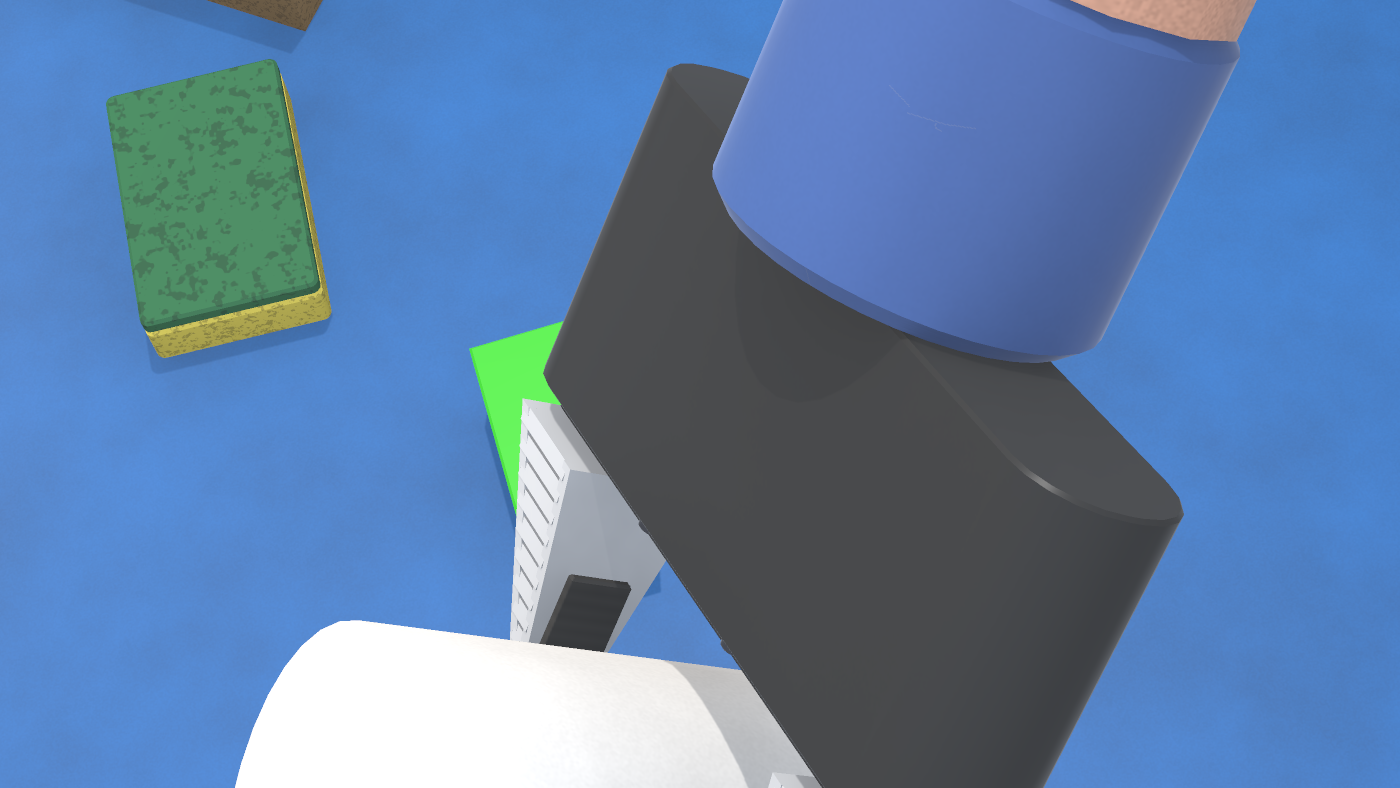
the sponge seen at (217, 209) camera distance	96 centimetres
the surface at (930, 73) depth estimate	41 centimetres
camera depth of the surface at (508, 670)	46 centimetres
3D dist the surface at (930, 73) to the sponge seen at (217, 209)	58 centimetres
depth to the surface at (443, 26)	101 centimetres
depth at the surface at (420, 515)	93 centimetres
nearest to cam (the surface at (420, 31)|the surface at (733, 105))	the surface at (733, 105)
depth of the surface at (726, 82)	50 centimetres
